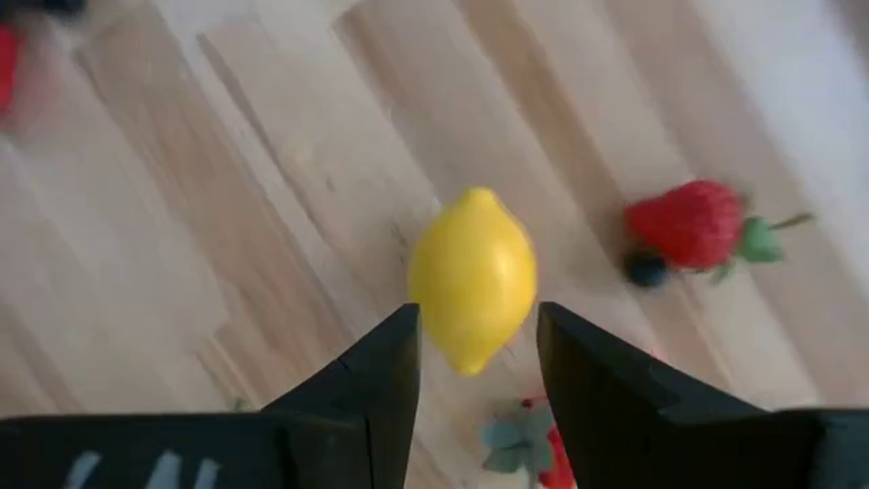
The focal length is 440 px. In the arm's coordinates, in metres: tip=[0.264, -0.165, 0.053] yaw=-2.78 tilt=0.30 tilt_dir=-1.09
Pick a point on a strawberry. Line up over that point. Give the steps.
Strawberry: at (693, 226)
Spot straight below the gripper: (480, 304)
Error right in the image ~ 0.071 m
Error up in the image ~ 0.023 m
Image right, in the arm's axes = (cos(yaw), sin(yaw)) = (cos(-2.78), sin(-2.78)) = (-0.935, -0.354)
Image up, in the arm's axes = (-sin(yaw), cos(yaw)) = (0.354, -0.935)
Move = error right * image right + error up * image up = 0.071 * (-0.935, -0.354) + 0.023 * (0.354, -0.935) = (-0.058, -0.047) m
Target = tip + move = (0.264, -0.165) + (-0.058, -0.047) = (0.206, -0.212) m
Length of the move = sqrt((-0.058)**2 + (-0.047)**2) = 0.075 m
Lined up before the move (within 0.02 m)? 0.075 >= 0.02, so no
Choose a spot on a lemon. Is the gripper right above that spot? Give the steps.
Lemon: at (474, 277)
Spot straight below the gripper: (480, 304)
Error right in the image ~ -0.002 m
Error up in the image ~ 0.008 m
Image right, in the arm's axes = (cos(yaw), sin(yaw)) = (cos(-2.78), sin(-2.78)) = (-0.935, -0.354)
Image up, in the arm's axes = (-sin(yaw), cos(yaw)) = (0.354, -0.935)
Move = error right * image right + error up * image up = -0.002 * (-0.935, -0.354) + 0.008 * (0.354, -0.935) = (0.005, -0.007) m
Target = tip + move = (0.264, -0.165) + (0.005, -0.007) = (0.269, -0.172) m
Length of the move = sqrt(0.005**2 + (-0.007)**2) = 0.009 m
Lined up (within 0.02 m)? 0.009 < 0.02, so yes
